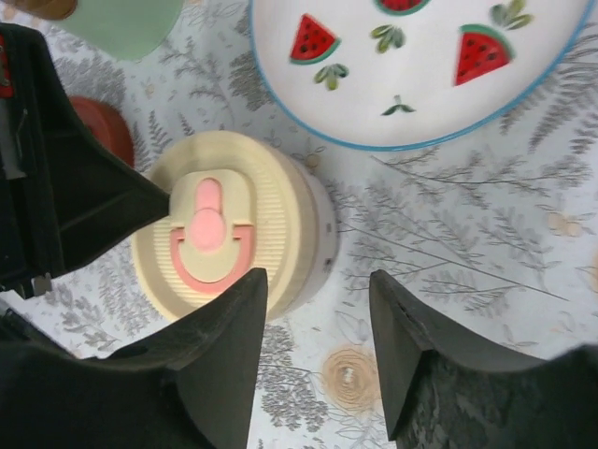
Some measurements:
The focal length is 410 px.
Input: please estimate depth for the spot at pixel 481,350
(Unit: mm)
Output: About 73 millimeters.
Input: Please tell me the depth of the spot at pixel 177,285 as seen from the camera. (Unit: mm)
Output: About 240 millimeters.
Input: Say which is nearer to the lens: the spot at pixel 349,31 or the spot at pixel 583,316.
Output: The spot at pixel 583,316.
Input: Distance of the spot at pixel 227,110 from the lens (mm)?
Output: About 307 millimeters.
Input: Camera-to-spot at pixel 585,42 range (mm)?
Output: About 211 millimeters.
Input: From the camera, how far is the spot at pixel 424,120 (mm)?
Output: About 235 millimeters.
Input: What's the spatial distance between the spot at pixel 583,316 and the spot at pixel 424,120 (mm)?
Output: About 138 millimeters.
